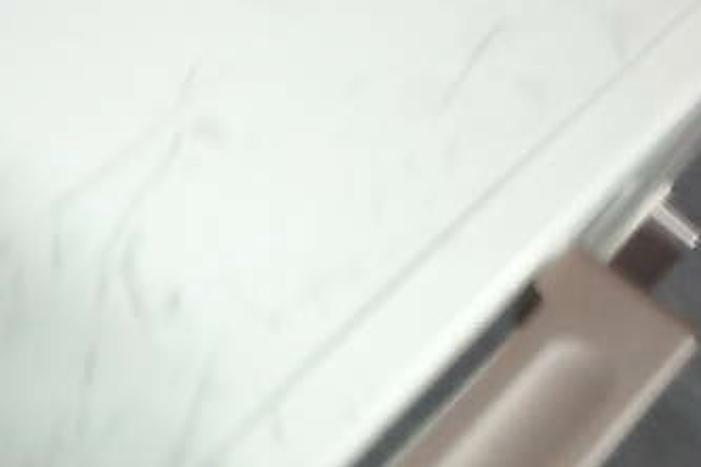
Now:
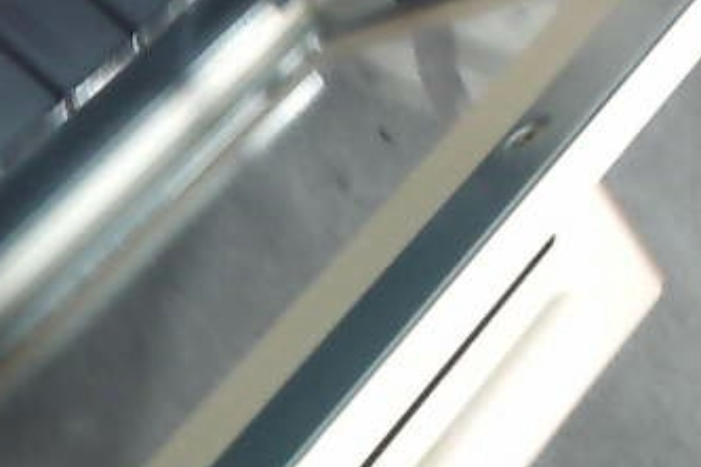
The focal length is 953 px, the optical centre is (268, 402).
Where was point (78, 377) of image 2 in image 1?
out of view
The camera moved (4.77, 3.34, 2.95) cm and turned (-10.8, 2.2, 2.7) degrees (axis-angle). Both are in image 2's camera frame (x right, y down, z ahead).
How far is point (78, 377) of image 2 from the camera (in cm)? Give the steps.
In image 1: out of view, so can't triangulate
Depth: about 29.7 cm
